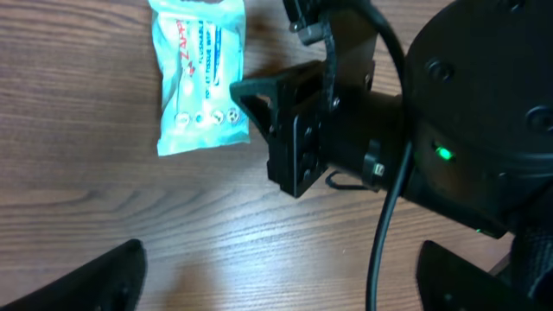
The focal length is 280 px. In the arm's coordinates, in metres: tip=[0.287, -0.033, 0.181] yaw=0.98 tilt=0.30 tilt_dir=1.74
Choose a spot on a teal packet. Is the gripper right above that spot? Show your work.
Teal packet: at (199, 27)
Going straight down, the gripper lands at: (234, 143)
Error right in the picture: about -0.027 m
Error up in the picture: about 0.100 m
Picture right, in the arm's axes = (cos(yaw), sin(yaw)) = (cos(0.98), sin(0.98)) = (0.557, 0.830)
Picture up, in the arm's axes = (-sin(yaw), cos(yaw)) = (-0.830, 0.557)
Move = error right * picture right + error up * picture up = -0.027 * (0.557, 0.830) + 0.100 * (-0.830, 0.557) = (-0.098, 0.033) m
Goal = tip + move = (0.287, -0.033) + (-0.098, 0.033) = (0.189, 0.000) m
Distance to move = sqrt((-0.098)^2 + 0.033^2) = 0.103 m
Lined up (within 0.02 m)? 0.103 >= 0.02, so no
